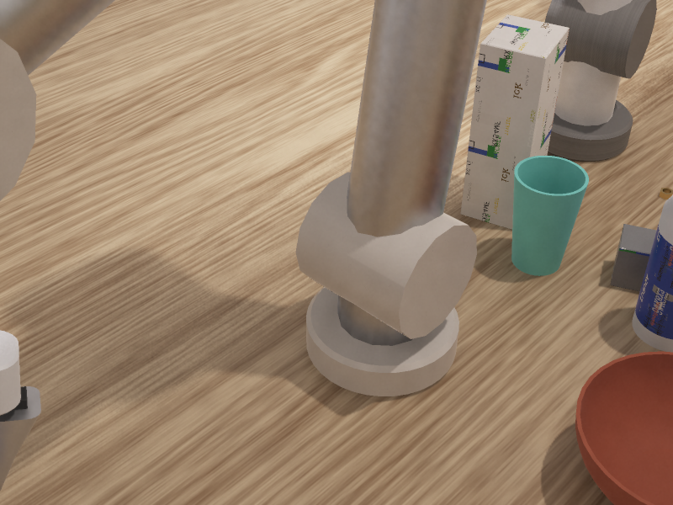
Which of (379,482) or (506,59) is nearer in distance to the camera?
(379,482)

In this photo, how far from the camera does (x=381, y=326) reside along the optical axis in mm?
772

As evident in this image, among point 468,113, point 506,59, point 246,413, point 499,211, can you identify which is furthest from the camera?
point 468,113

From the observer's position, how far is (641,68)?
1264mm

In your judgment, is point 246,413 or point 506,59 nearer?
point 246,413

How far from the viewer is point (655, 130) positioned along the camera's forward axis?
113.7 cm

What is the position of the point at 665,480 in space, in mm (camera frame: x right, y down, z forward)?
(248, 171, 718)

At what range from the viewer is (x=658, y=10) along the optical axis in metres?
1.414

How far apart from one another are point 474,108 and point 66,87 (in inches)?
21.82

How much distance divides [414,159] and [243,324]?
25.3cm

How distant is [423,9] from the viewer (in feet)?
2.079

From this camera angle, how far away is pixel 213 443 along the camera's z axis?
0.745 metres

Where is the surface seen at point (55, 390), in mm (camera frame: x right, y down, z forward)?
(-232, 114, 787)

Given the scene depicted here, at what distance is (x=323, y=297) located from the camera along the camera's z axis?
0.832 metres

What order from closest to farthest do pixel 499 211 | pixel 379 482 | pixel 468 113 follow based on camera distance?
pixel 379 482 < pixel 499 211 < pixel 468 113

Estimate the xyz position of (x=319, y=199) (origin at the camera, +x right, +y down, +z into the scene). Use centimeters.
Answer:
(-1.4, -4.2, 75.9)

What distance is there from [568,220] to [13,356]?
549 millimetres

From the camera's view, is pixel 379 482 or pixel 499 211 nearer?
pixel 379 482

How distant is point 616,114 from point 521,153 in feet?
0.773

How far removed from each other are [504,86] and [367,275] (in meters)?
0.270

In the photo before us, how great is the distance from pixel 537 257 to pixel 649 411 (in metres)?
0.198

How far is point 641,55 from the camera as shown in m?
1.046

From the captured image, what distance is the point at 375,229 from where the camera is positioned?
723 millimetres
